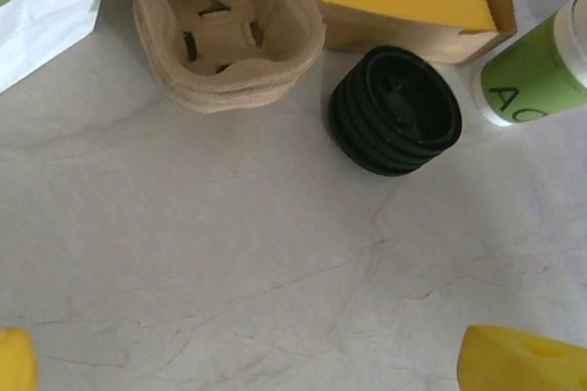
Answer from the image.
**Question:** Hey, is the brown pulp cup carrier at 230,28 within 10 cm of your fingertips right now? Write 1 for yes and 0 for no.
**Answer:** 0

